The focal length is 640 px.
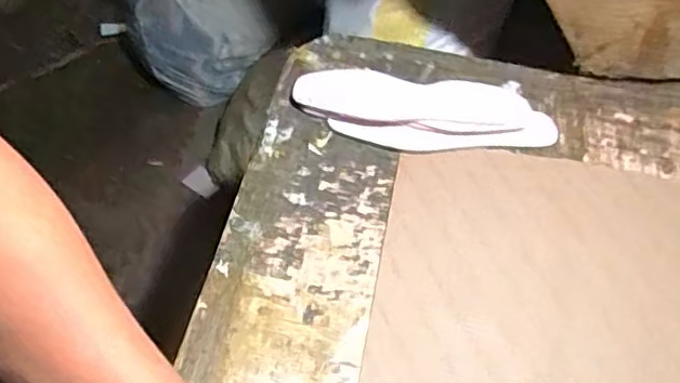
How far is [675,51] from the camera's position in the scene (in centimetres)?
79.9

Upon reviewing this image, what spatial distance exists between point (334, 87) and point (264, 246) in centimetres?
20.6

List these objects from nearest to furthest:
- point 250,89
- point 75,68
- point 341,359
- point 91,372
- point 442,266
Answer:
point 91,372 < point 341,359 < point 442,266 < point 250,89 < point 75,68

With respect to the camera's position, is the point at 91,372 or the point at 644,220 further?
the point at 644,220

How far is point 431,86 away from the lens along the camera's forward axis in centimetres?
71.5

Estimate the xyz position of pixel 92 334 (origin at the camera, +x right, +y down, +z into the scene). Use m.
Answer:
(-0.135, 0.078, 0.347)

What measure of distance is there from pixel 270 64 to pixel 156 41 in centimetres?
29.2

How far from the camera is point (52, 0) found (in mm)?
1840

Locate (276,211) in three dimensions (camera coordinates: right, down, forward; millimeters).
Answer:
(-63, 20, 633)

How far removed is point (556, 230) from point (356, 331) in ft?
0.743

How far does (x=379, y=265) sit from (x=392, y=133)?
0.155 meters

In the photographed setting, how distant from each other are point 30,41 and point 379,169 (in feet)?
4.971

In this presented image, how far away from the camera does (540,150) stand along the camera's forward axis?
68.8 centimetres

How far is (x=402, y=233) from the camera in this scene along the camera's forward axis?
62.7 cm

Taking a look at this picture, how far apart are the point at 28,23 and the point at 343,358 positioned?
169.1cm

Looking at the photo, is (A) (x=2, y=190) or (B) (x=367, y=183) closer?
(A) (x=2, y=190)

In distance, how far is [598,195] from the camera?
2.160ft

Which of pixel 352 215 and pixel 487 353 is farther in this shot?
pixel 352 215

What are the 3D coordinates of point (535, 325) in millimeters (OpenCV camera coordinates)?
(178, 121, 579)

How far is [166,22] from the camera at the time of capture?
1496 millimetres

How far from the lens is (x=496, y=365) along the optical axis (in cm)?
55.7

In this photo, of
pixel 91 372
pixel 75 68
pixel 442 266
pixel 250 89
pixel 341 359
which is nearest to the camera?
pixel 91 372

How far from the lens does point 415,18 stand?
3.354 feet
